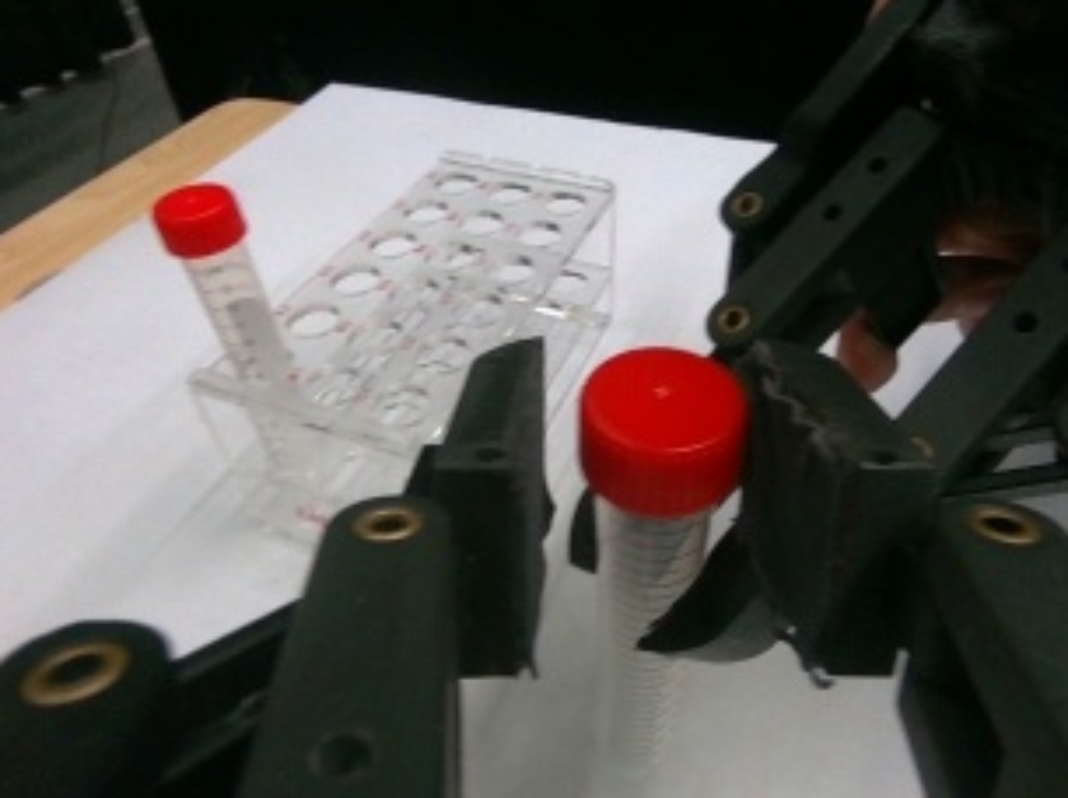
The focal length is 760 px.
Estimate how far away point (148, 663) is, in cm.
5.6
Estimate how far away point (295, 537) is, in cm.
26.5
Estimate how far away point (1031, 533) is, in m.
0.07
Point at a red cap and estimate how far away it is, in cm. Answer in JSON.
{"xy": [663, 407], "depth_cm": 9.0}
